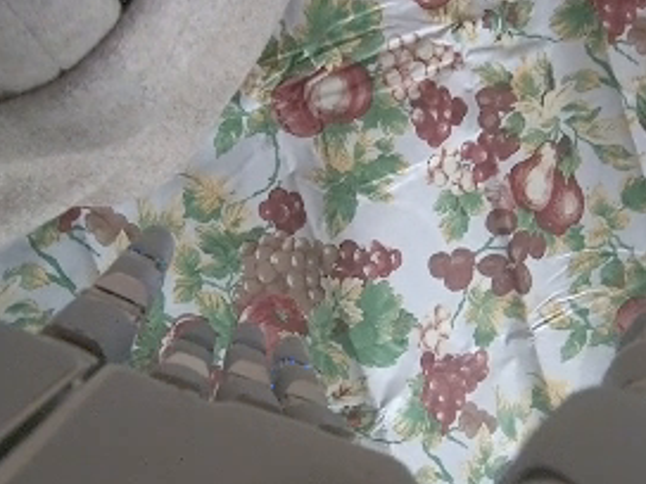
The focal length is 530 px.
Operator: Compared with the surface at (105, 62), is the surface at (609, 245) closer to the camera?
Robot: No
Operator: Compared with the surface at (60, 150), is the surface at (488, 77) closer to the camera?
Robot: No
Operator: Compared with the surface at (15, 297), is the surface at (79, 91) closer to the camera?
Robot: Yes
Operator: Need depth of the surface at (395, 387) from the camera. Say it as you would aloud.
Robot: Fifty-one centimetres
Operator: I'm wondering how far the surface at (15, 297) is from the surface at (79, 91). Say it as you would aloud.
Robot: Thirty-two centimetres
Operator: Kindly provide the distance between the surface at (488, 77) and the surface at (105, 62). Say it as you would aloud.
Robot: Forty-three centimetres
Operator: How far do you reckon the surface at (609, 245) is from the surface at (60, 150)? Say it as you would aloud.
Robot: Fifty-three centimetres
